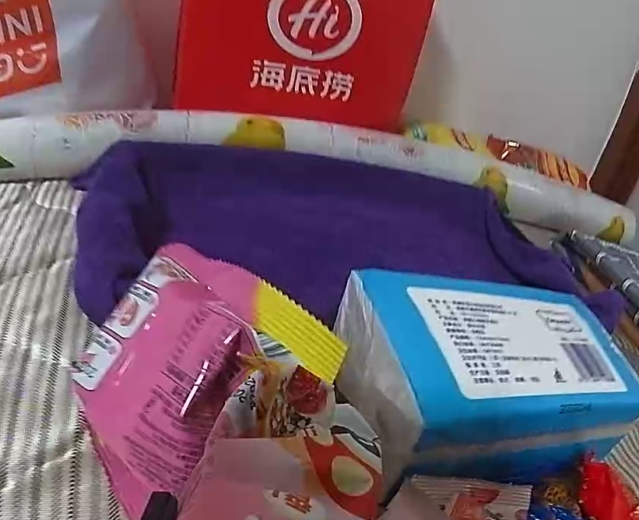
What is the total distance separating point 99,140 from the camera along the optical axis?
34.3cm

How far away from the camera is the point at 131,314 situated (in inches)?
6.53

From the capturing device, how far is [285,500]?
0.08 m

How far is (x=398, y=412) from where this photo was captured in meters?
0.17

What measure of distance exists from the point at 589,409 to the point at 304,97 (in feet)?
1.19

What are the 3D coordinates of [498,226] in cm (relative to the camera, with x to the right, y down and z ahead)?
(16.1, -3.7, 41.4)

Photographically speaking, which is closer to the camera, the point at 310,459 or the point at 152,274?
the point at 310,459

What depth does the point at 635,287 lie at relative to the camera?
388 millimetres

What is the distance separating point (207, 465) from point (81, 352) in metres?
0.15

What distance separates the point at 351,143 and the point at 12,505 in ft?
1.22

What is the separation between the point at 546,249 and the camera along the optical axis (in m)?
0.49

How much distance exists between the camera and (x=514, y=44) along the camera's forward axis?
577mm

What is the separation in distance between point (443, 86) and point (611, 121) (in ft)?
1.12

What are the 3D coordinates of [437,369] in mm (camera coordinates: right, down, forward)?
(44, 39, 171)

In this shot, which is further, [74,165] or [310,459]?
[74,165]

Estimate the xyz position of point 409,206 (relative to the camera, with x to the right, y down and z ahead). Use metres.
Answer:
(0.082, -0.051, 0.431)

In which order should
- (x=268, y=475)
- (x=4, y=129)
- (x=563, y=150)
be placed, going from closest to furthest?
(x=268, y=475), (x=4, y=129), (x=563, y=150)

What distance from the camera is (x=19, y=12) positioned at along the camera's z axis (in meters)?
0.29

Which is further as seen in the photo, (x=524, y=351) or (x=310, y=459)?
(x=524, y=351)

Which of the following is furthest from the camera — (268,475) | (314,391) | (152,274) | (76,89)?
(76,89)

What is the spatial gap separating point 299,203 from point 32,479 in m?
0.29

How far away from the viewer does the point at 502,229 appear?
41.2 centimetres

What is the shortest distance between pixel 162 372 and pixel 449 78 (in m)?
0.57
